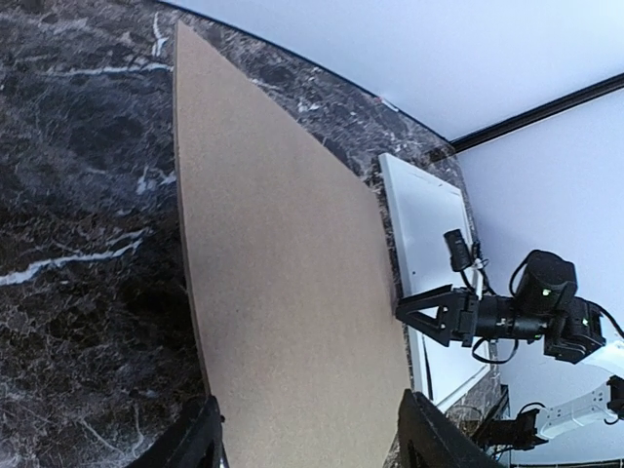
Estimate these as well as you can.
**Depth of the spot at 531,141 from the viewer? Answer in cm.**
76.6 centimetres.

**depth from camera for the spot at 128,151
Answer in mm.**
254 millimetres.

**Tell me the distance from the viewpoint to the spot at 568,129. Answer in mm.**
683 millimetres.

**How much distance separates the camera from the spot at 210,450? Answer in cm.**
8.1 centimetres.

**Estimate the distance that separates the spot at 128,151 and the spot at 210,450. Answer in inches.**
9.9 inches.

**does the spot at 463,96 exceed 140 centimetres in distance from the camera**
No.

